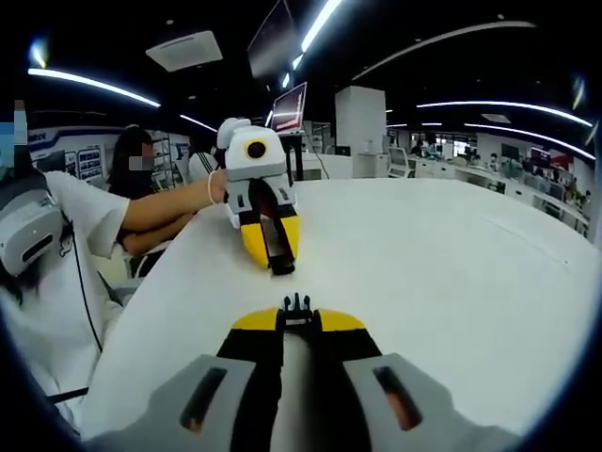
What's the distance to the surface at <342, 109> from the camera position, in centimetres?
roughly 465 centimetres

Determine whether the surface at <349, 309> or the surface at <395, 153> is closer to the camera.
the surface at <349, 309>

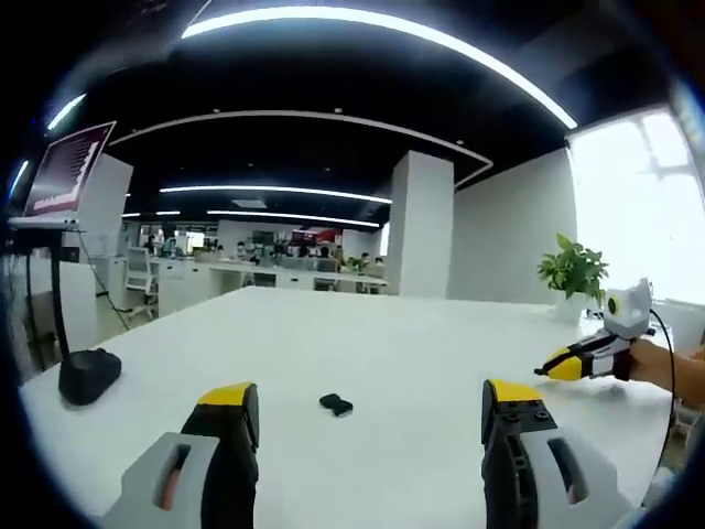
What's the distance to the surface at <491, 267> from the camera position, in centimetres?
roughly 290 centimetres

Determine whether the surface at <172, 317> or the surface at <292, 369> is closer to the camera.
the surface at <292, 369>

